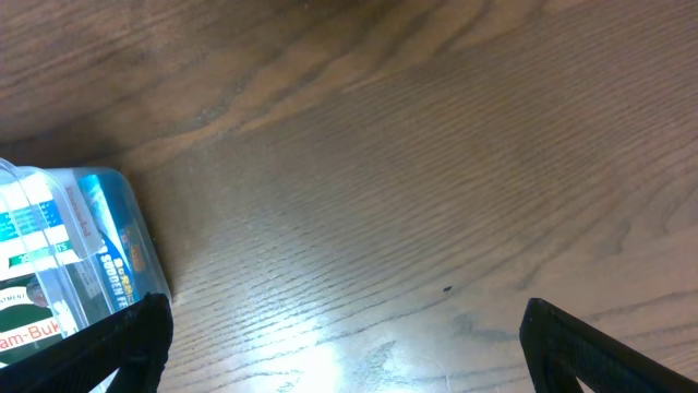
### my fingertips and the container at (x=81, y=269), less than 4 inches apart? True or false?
false

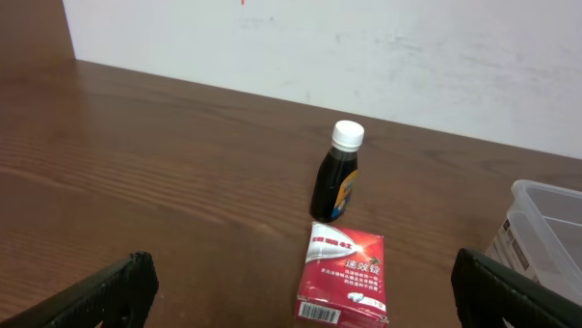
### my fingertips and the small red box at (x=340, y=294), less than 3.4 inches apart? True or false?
false

